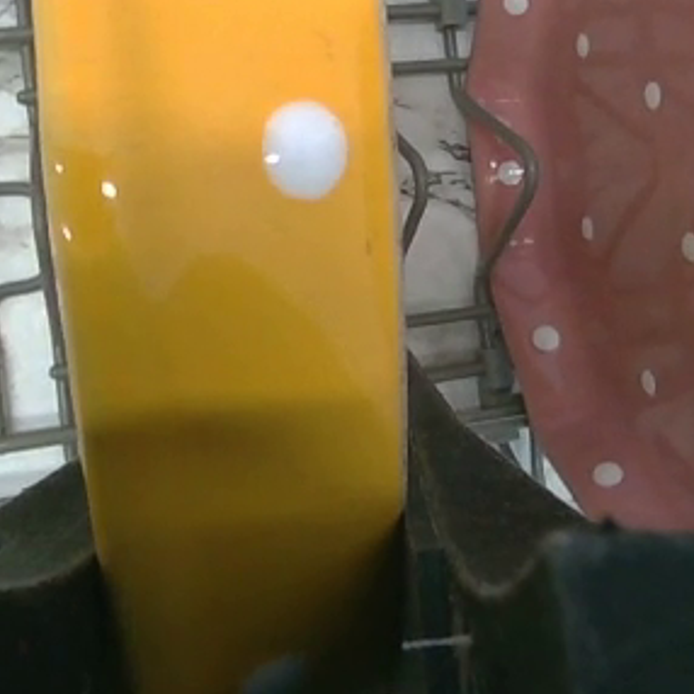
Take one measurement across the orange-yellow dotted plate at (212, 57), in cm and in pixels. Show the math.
True size ~ 2.7 cm
Edge pixels: (52, 222), (394, 200)
Size in the image = sqrt((394 - 52)**2 + (222 - 200)**2) = 343 px
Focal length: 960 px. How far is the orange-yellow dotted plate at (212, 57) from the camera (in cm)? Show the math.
Distance = focal length * true size / size in the image = 960 * 2.7 / 343 = 7.6 cm
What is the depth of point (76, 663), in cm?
6.2
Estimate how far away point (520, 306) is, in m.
0.262
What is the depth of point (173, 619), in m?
0.079
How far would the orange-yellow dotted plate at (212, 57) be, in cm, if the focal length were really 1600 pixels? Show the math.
Distance = focal length * true size / size in the image = 1600 * 2.7 / 343 = 12.6 cm
